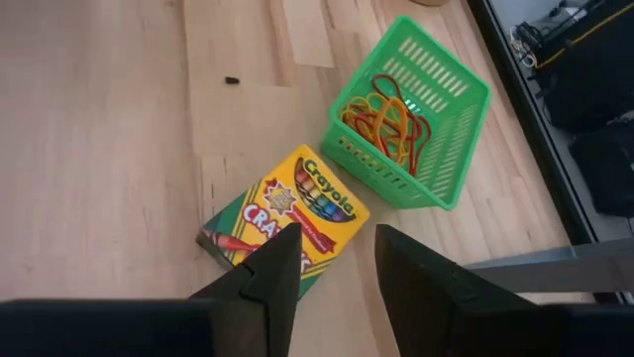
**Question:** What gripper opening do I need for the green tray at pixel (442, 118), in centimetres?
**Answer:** 11.3 centimetres

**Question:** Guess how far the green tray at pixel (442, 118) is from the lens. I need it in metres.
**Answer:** 0.332 metres

